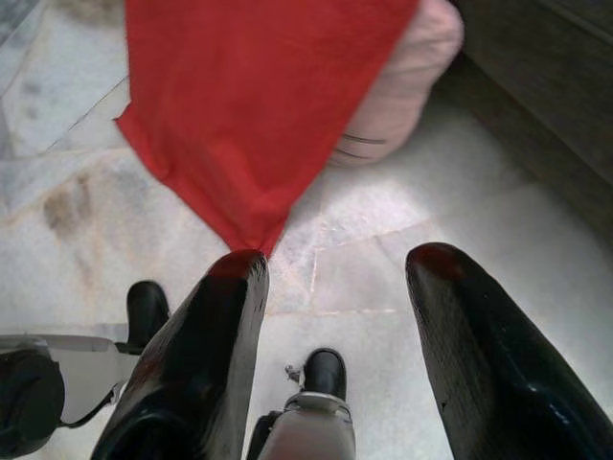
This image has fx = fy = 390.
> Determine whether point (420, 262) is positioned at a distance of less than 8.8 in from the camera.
yes
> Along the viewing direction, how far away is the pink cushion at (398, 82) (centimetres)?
Approximately 41.8 cm.
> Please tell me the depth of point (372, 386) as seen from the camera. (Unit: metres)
0.609 m or so.
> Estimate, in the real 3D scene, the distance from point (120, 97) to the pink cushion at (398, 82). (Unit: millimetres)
Roughly 547 mm.
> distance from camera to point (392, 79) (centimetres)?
About 41.1 cm from the camera.
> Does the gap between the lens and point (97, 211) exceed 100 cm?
no
